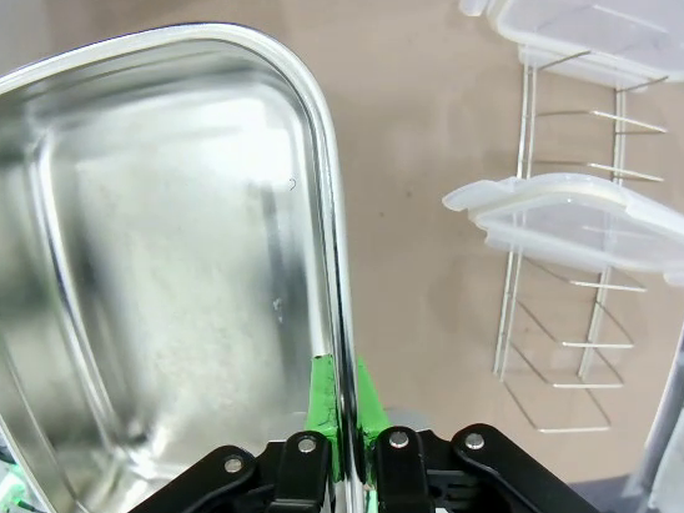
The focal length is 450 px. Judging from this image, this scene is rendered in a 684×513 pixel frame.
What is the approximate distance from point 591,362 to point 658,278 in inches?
4.16

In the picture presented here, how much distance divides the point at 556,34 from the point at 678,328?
31.4cm

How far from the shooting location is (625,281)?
36.4cm

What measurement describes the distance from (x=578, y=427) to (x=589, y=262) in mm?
176

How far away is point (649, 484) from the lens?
1414 millimetres

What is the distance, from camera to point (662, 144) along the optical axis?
0.332 meters

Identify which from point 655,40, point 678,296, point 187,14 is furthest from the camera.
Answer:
point 678,296

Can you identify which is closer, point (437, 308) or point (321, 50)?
point (321, 50)

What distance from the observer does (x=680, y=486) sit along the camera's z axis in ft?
3.995

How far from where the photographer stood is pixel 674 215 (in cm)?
19.3

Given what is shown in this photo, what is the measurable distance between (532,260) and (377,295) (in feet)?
0.446

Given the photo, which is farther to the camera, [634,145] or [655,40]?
[634,145]

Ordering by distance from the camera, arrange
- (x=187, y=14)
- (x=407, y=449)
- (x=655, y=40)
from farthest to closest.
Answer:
(x=187, y=14) → (x=655, y=40) → (x=407, y=449)

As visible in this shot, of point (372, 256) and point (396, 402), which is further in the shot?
point (396, 402)

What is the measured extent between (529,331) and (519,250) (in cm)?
7.5

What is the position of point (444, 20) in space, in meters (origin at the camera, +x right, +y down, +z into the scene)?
(0.081, -0.188, 0.323)

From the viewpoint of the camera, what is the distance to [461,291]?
373 mm

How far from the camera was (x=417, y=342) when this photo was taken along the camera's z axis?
0.385 meters

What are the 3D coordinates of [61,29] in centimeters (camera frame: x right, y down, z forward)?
(-25.9, -21.6, 32.9)

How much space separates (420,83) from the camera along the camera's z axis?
336 mm

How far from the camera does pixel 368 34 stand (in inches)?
12.93

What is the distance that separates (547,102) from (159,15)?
330 mm

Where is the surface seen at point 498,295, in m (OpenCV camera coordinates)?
(0.133, 0.032, 0.372)
